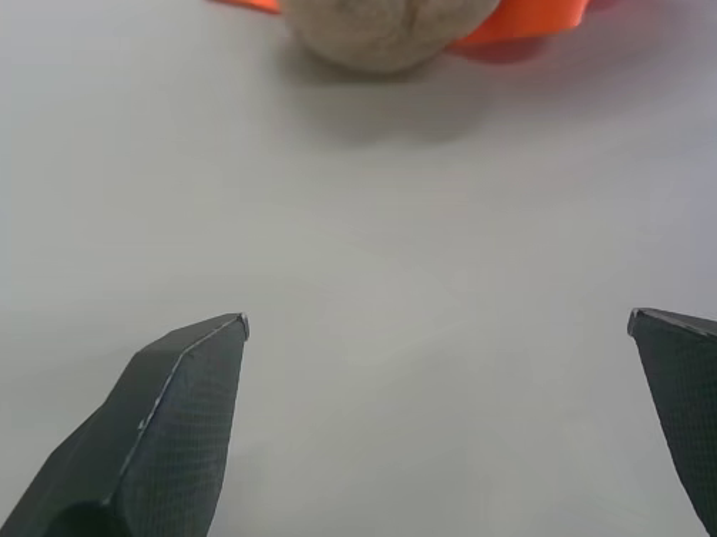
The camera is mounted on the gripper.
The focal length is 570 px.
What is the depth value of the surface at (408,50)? About 0.197 m.
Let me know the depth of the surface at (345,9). Roughly 0.182 m from the viewpoint.
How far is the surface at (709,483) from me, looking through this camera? About 0.076 m from the camera.
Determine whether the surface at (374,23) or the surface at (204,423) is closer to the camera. Should be the surface at (204,423).
